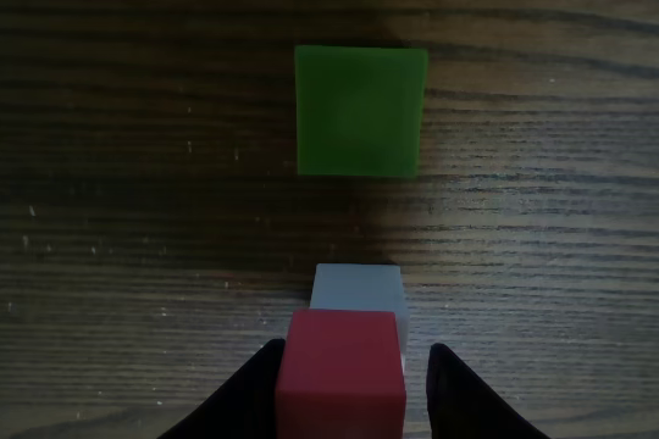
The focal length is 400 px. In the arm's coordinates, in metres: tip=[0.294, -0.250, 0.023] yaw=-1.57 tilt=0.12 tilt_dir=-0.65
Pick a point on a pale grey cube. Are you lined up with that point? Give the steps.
Pale grey cube: at (358, 290)
Where the gripper would land: (353, 366)
Offset right in the picture ≈ 0.001 m
Offset up in the picture ≈ 0.010 m
Picture right, in the arm's axes = (cos(yaw), sin(yaw)) = (cos(-1.57), sin(-1.57)) = (0.001, -1.000)
Picture up, in the arm's axes = (-sin(yaw), cos(yaw)) = (1.000, 0.001)
Move = offset right * picture right + offset up * picture up = 0.001 * (0.001, -1.000) + 0.010 * (1.000, 0.001) = (0.010, -0.001) m
Goal = tip + move = (0.294, -0.250) + (0.010, -0.001) = (0.304, -0.251) m
Distance to move = sqrt(0.010^2 + (-0.001)^2) = 0.010 m
Lined up (within 0.02 m)? 0.010 < 0.02, so yes
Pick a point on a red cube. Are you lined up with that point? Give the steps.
Red cube: at (339, 371)
Where the gripper would land: (353, 366)
Offset right in the picture ≈ -0.003 m
Offset up in the picture ≈ 0.011 m
Picture right, in the arm's axes = (cos(yaw), sin(yaw)) = (cos(-1.57), sin(-1.57)) = (0.001, -1.000)
Picture up, in the arm's axes = (-sin(yaw), cos(yaw)) = (1.000, 0.001)
Move = offset right * picture right + offset up * picture up = -0.003 * (0.001, -1.000) + 0.011 * (1.000, 0.001) = (0.011, 0.003) m
Goal = tip + move = (0.294, -0.250) + (0.011, 0.003) = (0.305, -0.247) m
Distance to move = sqrt(0.011^2 + 0.003^2) = 0.011 m
Lined up (within 0.02 m)? 0.011 < 0.02, so yes
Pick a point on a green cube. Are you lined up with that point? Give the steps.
Green cube: at (359, 111)
Where the gripper would land: (353, 366)
Offset right in the picture ≈ 0.002 m
Offset up in the picture ≈ 0.060 m
Picture right, in the arm's axes = (cos(yaw), sin(yaw)) = (cos(-1.57), sin(-1.57)) = (0.001, -1.000)
Picture up, in the arm's axes = (-sin(yaw), cos(yaw)) = (1.000, 0.001)
Move = offset right * picture right + offset up * picture up = 0.002 * (0.001, -1.000) + 0.060 * (1.000, 0.001) = (0.060, -0.002) m
Goal = tip + move = (0.294, -0.250) + (0.060, -0.002) = (0.354, -0.252) m
Distance to move = sqrt(0.060^2 + (-0.002)^2) = 0.060 m
Lined up (within 0.02 m)? 0.060 >= 0.02, so no
